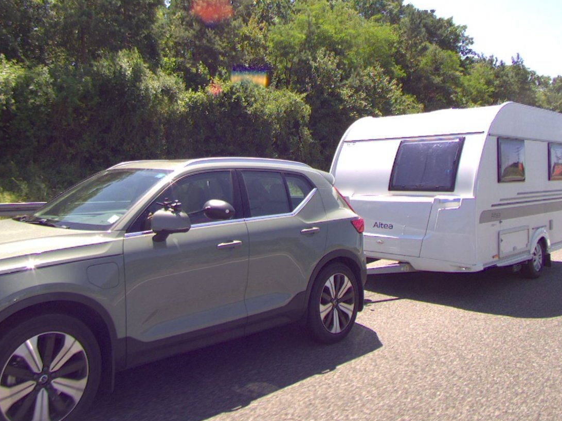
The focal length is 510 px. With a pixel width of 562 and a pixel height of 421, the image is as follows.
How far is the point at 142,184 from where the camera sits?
15.4ft

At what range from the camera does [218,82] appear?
71.9 feet

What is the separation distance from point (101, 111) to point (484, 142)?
1472 centimetres

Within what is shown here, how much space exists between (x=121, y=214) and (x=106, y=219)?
18 centimetres

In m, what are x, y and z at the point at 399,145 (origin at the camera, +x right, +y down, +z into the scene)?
(1.72, -0.94, 7.76)

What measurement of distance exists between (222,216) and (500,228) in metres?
4.56

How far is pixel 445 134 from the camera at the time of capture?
734cm

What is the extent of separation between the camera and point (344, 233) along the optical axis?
481 centimetres

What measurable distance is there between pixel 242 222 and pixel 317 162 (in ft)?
4.41

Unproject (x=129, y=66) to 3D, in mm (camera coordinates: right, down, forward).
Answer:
(-5700, -5210, 18393)

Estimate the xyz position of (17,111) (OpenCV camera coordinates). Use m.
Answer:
(-8.79, -3.16, 15.96)

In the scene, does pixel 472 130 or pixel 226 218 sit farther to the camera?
pixel 472 130

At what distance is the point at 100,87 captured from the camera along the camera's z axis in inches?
731

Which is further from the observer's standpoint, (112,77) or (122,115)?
(122,115)

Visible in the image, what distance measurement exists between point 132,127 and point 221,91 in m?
4.52

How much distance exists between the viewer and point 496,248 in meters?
6.87

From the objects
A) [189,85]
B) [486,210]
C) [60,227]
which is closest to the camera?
[60,227]

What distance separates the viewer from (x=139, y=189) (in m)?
4.70

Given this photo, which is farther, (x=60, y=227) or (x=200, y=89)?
(x=200, y=89)

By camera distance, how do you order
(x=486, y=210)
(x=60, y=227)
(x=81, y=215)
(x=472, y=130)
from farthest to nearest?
1. (x=472, y=130)
2. (x=486, y=210)
3. (x=81, y=215)
4. (x=60, y=227)

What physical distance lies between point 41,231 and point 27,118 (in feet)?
49.1

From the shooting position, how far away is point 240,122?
23735 millimetres

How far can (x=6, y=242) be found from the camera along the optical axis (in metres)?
3.28
